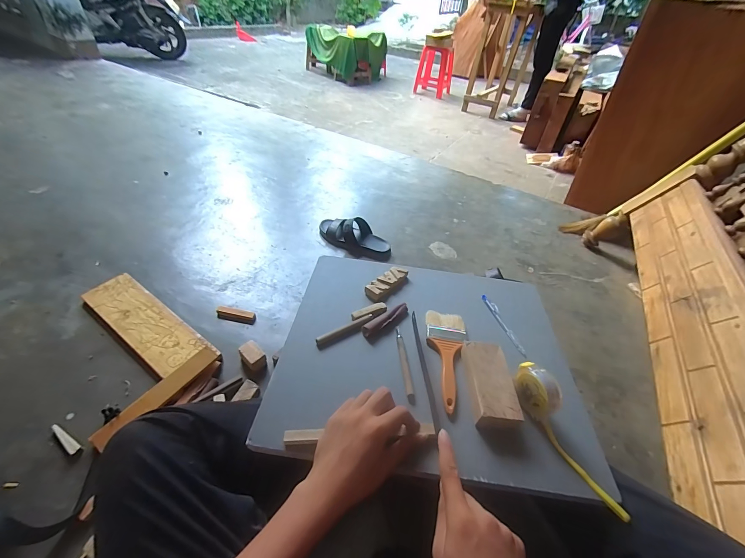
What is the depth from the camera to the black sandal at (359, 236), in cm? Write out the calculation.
Edges: (320, 222), (391, 252)
Actual span parallel to the image plane ≈ 26.8 cm
Apparent span = sqrt((391 - 320)^2 + (252 - 222)^2) = 77 px
Focal length ≈ 330 px
Distance from the camera = focal length * actual span / apparent span = 330 * 26.8 / 77 = 114.9 cm
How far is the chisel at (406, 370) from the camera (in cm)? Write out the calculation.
Edges: (397, 327), (412, 405)
Actual span parallel to the image plane ≈ 12.5 cm
Apparent span = sqrt((412 - 397)^2 + (405 - 327)^2) = 79 px
Distance from the camera = focal length * actual span / apparent span = 330 * 12.5 / 79 = 52.2 cm
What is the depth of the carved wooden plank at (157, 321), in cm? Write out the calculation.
Edges: (82, 296), (219, 355)
Actual span parallel to the image plane ≈ 37.0 cm
Apparent span = sqrt((219 - 82)^2 + (355 - 296)^2) = 149 px
Distance from the camera = focal length * actual span / apparent span = 330 * 37.0 / 149 = 81.9 cm
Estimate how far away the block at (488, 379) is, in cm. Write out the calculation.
Edges: (481, 342), (499, 428)
Actual span parallel to the image plane ≈ 13.0 cm
Apparent span = sqrt((499 - 481)^2 + (428 - 342)^2) = 88 px
Distance from the camera = focal length * actual span / apparent span = 330 * 13.0 / 88 = 48.8 cm
